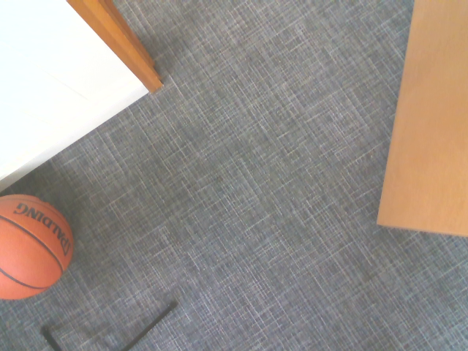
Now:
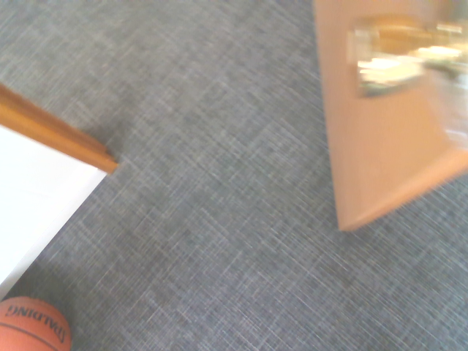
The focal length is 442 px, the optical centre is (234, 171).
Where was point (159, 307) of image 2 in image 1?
[169, 245]
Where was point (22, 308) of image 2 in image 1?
[32, 210]
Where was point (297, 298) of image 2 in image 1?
[312, 277]
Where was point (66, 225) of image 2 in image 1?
[91, 133]
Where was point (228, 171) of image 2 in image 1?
[278, 128]
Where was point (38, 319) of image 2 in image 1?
[47, 225]
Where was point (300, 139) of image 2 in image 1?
[364, 117]
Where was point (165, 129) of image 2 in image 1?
[223, 62]
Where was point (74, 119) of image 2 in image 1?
[126, 19]
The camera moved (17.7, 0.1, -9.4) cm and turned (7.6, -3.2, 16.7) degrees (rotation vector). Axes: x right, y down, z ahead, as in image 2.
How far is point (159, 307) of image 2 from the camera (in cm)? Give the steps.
Same point in image 1: (169, 245)
Lens distortion: small
Without the rotation = (169, 245) rotated by (-7.6, 3.2, -16.7) degrees = (225, 318)
Disparity in x = 225 - 159 = 66 px
Pixels from centre = 225 - 234 = -9 px
Depth = (focal length * move right - pixels from centre * move ahead) / disparity = (442 * 17.7 - (-9) * (-9.4)) / 66 = (7823.4 - 84.6) / 66 = 7738.8 / 66 = 117.3 cm
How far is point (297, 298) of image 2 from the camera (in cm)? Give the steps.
Same point in image 1: (312, 277)
Lens distortion: small
Without the rotation = (312, 277) rotated by (-7.6, 3.2, -16.7) degrees = (378, 310)
Disparity in x = 378 - 297 = 81 px
Pixels from centre = 378 - 234 = 144 px
Depth = (focal length * move right - pixels from centre * move ahead) / disparity = (442 * 17.7 - 144 * (-9.4)) / 81 = (7823.4 - (-1353.6)) / 81 = 9177 / 81 = 113.3 cm
